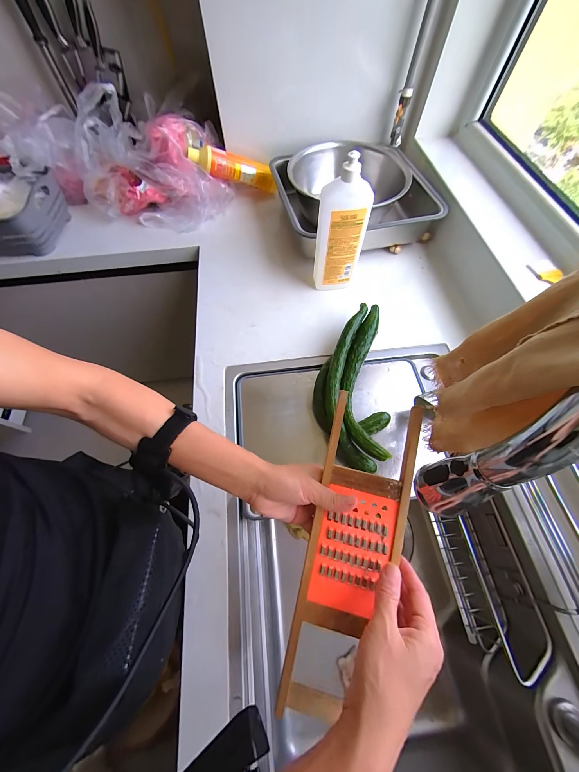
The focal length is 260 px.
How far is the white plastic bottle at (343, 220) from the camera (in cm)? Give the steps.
Opposite edges: (356, 150), (321, 290)
Physical span ≈ 28.6 cm
Span in the image = √((356 − 321)² + (290 − 150)²) = 144 px
Depth = focal length × physical span ÷ span in the image = 260 × 28.6 ÷ 144 = 51.6 cm
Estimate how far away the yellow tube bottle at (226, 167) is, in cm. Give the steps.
Opposite edges: (187, 154), (274, 182)
Physical span ≈ 25.0 cm
Span in the image = √((274 − 187)² + (182 − 154)²) = 91 px
Depth = focal length × physical span ÷ span in the image = 260 × 25.0 ÷ 91 = 71.4 cm
